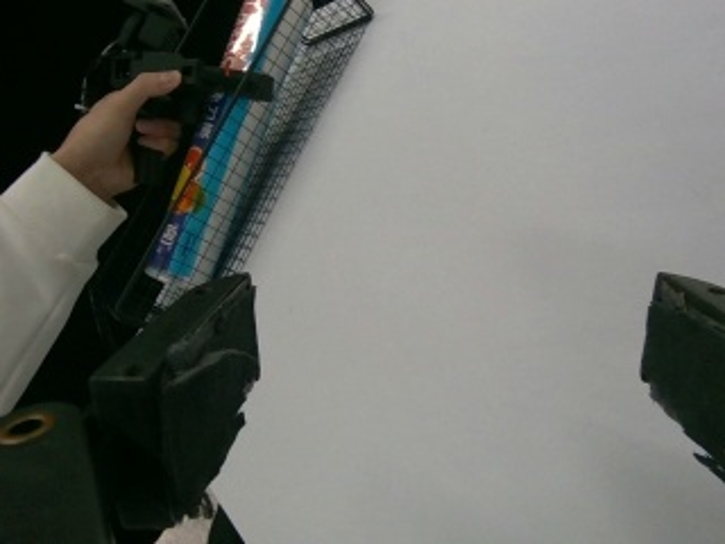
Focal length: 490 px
1. How far does the spot at [556, 150] lie from the point of view of this shot?
A. 244 millimeters B. 417 millimeters C. 143 millimeters
A. 244 millimeters
2. which of the spot at [71, 243] and the spot at [612, 73] does the camera see from farther away
A. the spot at [612, 73] B. the spot at [71, 243]
B. the spot at [71, 243]
3. Tell me the distance between the camera and the spot at [504, 241].
A. 169 millimeters B. 245 millimeters
B. 245 millimeters
